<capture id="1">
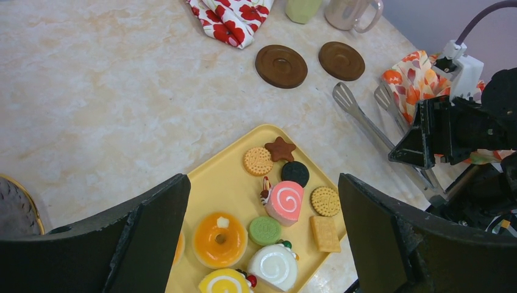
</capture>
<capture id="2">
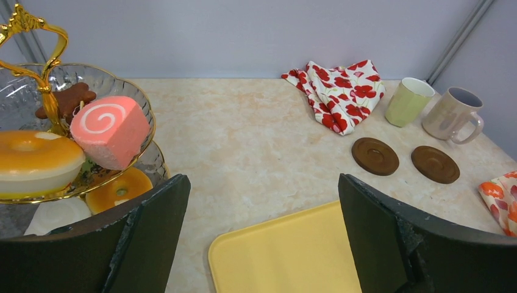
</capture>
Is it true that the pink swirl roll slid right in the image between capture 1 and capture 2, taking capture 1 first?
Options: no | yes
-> no
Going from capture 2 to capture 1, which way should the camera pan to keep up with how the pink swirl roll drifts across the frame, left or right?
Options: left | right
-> right
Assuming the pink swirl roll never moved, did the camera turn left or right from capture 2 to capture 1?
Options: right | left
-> left
